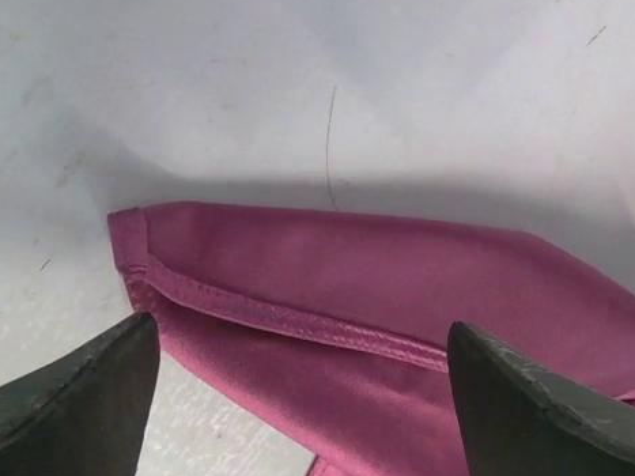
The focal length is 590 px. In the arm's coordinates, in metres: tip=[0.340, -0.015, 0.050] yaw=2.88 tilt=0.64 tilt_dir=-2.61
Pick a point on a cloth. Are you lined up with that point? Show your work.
Cloth: at (305, 303)
Spot straight below the gripper: (253, 287)
Offset right in the picture ≈ 0.017 m
Offset up in the picture ≈ -0.010 m
Picture right, in the arm's axes = (cos(yaw), sin(yaw)) = (cos(2.88), sin(2.88)) = (-0.966, 0.259)
Picture up, in the arm's axes = (-sin(yaw), cos(yaw)) = (-0.259, -0.966)
Move = offset right × picture right + offset up × picture up = 0.017 × (-0.966, 0.259) + (-0.010) × (-0.259, -0.966) = (-0.014, 0.014) m
Goal = tip + move = (0.340, -0.015) + (-0.014, 0.014) = (0.326, -0.001) m
Length of the move = √((-0.014)² + 0.014²) = 0.01980 m
Lined up (within 0.02 m)? 0.01980 < 0.02, so yes
